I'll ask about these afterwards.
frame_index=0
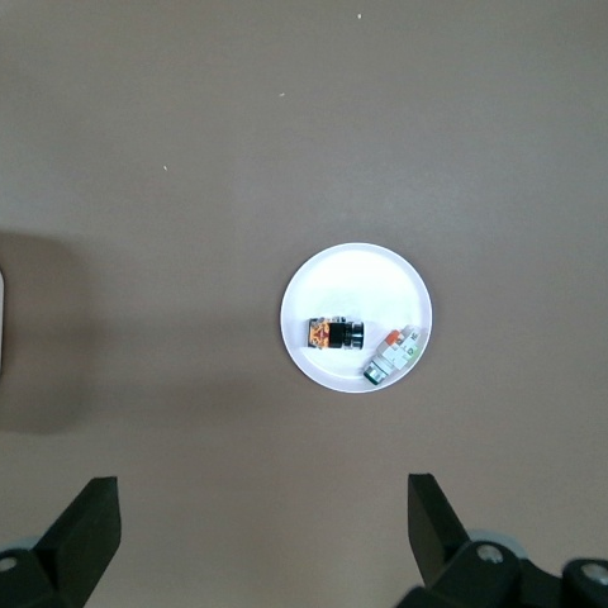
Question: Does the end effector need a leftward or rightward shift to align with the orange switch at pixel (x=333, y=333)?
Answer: Right.

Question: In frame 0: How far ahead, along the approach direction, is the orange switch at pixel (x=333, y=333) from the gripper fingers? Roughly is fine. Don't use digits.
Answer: Four hundred twenty-six millimetres.

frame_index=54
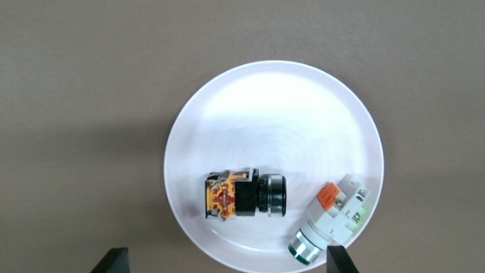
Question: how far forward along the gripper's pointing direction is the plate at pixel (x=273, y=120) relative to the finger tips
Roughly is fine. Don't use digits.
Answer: One hundred thirty-six millimetres.

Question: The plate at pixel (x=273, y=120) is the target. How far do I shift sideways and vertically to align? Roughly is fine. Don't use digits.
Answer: Thirty-three millimetres right, then fifty-three millimetres up.

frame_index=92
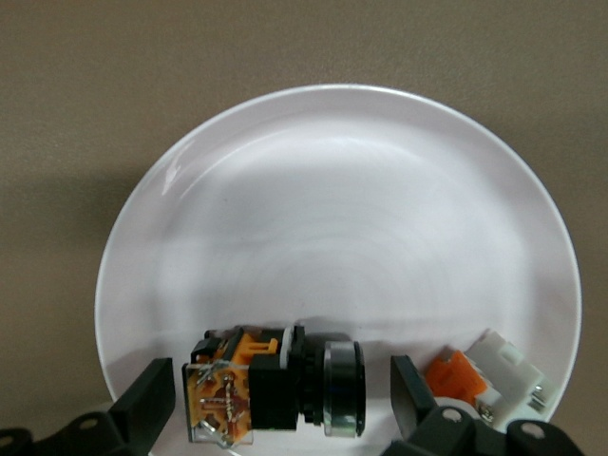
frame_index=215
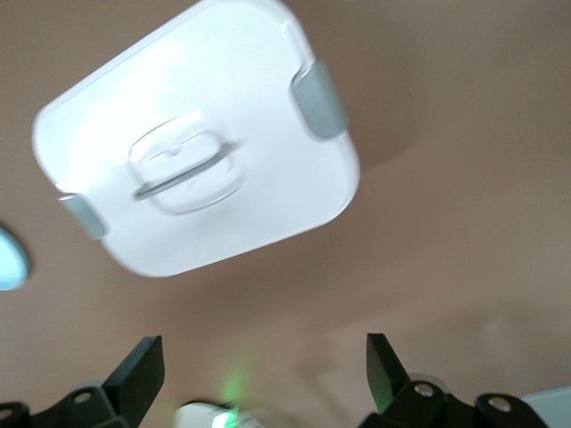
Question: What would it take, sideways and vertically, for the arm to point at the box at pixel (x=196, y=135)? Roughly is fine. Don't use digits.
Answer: Seventy-nine millimetres left, then one hundred nineteen millimetres up.

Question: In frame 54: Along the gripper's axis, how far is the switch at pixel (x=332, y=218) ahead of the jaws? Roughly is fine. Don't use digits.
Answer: One hundred one millimetres.

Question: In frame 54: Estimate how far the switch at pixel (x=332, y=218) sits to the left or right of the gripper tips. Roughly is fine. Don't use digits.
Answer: Seventy-eight millimetres right.

